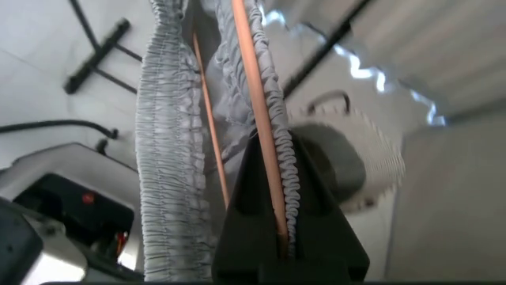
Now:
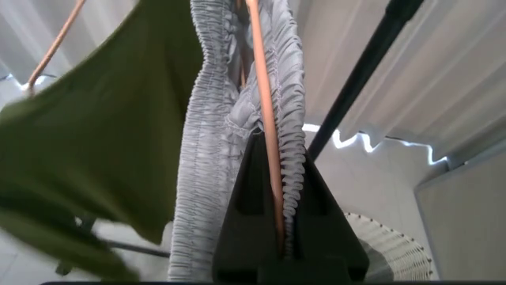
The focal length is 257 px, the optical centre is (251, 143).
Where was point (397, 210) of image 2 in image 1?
[381, 146]
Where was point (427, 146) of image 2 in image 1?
[431, 103]
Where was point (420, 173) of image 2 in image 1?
[414, 124]
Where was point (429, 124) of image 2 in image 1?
[445, 81]
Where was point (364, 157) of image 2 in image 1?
[373, 93]
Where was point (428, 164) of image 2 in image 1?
[425, 120]
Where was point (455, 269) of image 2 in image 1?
[409, 202]
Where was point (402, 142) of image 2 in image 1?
[411, 92]
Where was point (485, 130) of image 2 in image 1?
[492, 101]
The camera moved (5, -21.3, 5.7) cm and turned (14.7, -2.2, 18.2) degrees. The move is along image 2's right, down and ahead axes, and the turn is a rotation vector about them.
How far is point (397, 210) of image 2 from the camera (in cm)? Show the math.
Same point in image 1: (381, 146)
Lens distortion: small
Corrected for the turn = (381, 146) rotated by (-14.7, 2.2, -18.2) degrees = (400, 168)
Disparity in y = 168 - 210 = -42 px
Pixels from centre = 168 - 143 = 25 px
Depth = (focal length * move down - pixels from centre * move ahead) / disparity = (257 * (-21.3) - 25 * 5.7) / (-42) = (-5474.1 - 142.5) / (-42) = -5616.6 / (-42) = 133.7 cm
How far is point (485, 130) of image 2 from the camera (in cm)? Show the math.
Same point in image 1: (492, 101)
Lens distortion: too large to triangulate
Estimated depth: about 129.1 cm
